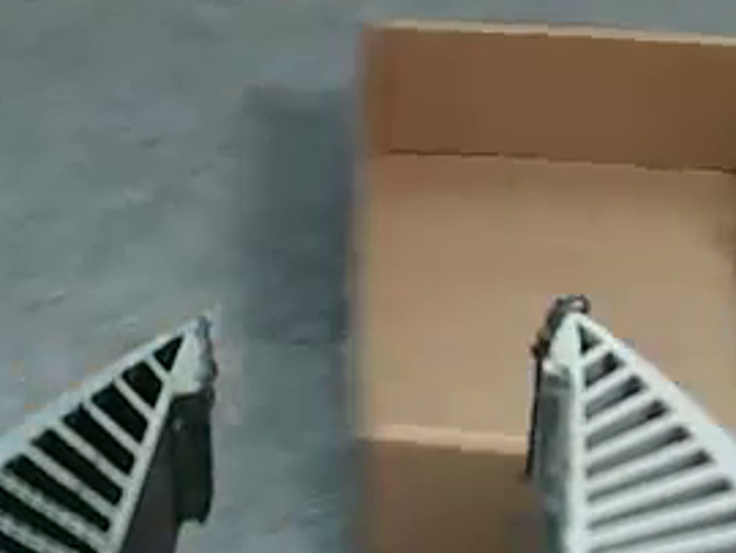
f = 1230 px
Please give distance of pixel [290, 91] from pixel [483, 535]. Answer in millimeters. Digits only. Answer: 184
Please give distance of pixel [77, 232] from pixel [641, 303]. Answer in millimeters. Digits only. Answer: 166
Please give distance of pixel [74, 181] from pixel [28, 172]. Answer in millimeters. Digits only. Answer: 16
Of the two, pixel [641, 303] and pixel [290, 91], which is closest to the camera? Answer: pixel [641, 303]
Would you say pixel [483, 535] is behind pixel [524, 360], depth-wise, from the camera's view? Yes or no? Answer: no
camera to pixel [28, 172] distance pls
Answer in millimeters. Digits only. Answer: 385
